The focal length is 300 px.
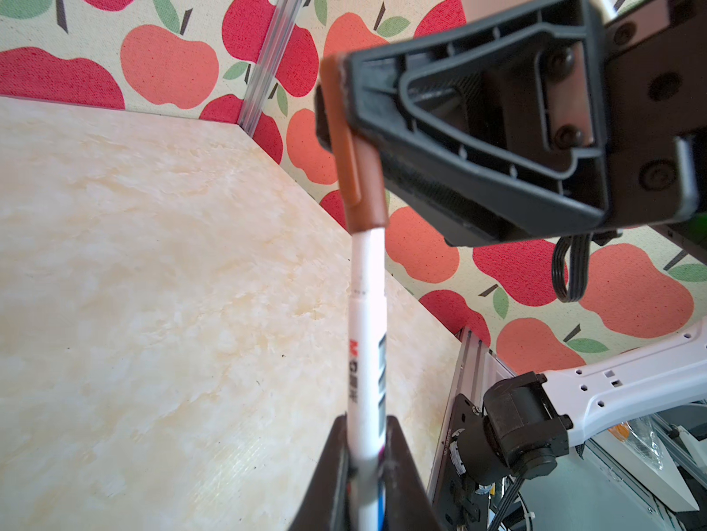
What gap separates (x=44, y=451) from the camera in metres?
0.216

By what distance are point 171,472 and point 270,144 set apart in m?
0.710

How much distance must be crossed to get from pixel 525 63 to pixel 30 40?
637 mm

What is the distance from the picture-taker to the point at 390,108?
69mm

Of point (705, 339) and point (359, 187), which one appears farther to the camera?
point (705, 339)

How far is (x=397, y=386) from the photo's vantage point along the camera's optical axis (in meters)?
0.438

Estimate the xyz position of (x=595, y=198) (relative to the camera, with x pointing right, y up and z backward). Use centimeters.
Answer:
(7.0, 1.8, -8.3)

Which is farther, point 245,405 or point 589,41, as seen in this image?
point 245,405

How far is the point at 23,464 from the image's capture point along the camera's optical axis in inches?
8.18

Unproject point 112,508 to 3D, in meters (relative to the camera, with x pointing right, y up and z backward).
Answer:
(-0.165, -0.156, -0.215)

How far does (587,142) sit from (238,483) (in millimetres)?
319

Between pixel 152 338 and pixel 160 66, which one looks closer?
pixel 152 338

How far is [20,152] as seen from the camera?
360 mm

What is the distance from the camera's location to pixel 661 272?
1.627ft

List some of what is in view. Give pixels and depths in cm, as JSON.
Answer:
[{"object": "brown cap", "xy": [363, 184], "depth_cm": 7.0}, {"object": "white pen", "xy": [367, 321], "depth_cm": 7.1}]

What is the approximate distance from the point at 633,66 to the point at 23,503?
0.364m

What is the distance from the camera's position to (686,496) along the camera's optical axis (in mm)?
613

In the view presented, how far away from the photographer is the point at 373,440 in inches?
2.90
